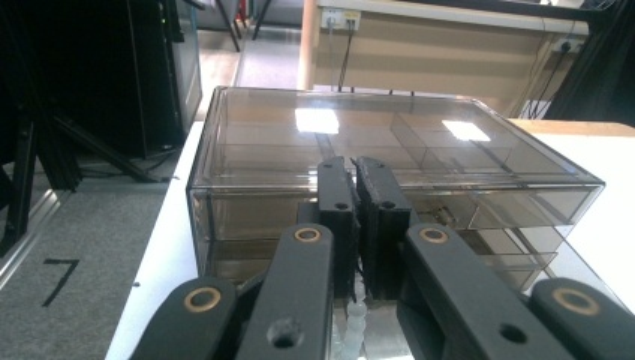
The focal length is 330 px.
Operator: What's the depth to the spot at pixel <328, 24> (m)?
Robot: Roughly 1.397 m.
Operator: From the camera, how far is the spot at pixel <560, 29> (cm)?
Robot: Looks like 149.1 cm.
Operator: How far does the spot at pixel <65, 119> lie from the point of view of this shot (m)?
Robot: 1.196 m, roughly.
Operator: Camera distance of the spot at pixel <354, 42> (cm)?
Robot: The spot at pixel <354, 42> sits about 144.3 cm away.
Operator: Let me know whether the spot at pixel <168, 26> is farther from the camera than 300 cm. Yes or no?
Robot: No.
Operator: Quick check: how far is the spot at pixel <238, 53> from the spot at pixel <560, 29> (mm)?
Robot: It comes to 2346 mm.
